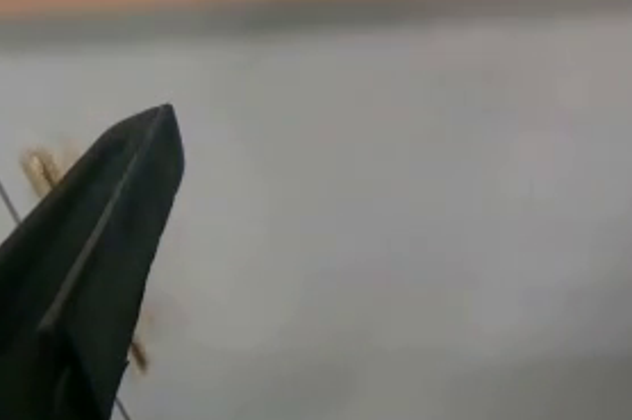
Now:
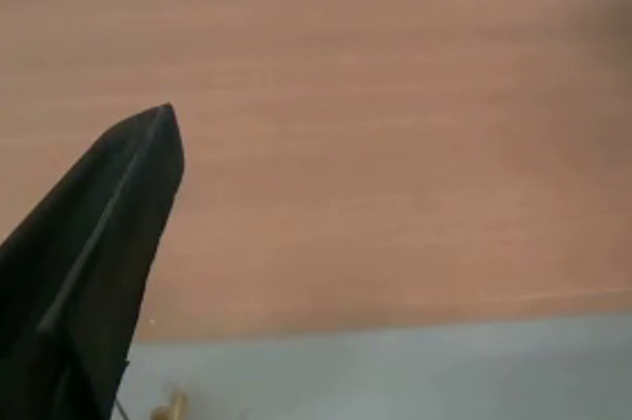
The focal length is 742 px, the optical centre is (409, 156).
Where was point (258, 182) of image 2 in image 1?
out of view
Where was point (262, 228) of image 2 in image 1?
out of view
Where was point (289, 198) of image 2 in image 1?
out of view
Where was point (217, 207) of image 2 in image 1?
out of view
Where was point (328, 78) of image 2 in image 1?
out of view
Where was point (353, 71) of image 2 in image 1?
out of view
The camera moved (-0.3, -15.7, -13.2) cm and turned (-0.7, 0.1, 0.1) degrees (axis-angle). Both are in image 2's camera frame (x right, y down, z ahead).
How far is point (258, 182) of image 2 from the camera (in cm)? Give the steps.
Match in image 1: out of view, so can't triangulate
Depth by eye ≈ 45.2 cm
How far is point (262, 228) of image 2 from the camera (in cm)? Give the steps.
Match in image 1: out of view, so can't triangulate
Depth by eye ≈ 42.4 cm
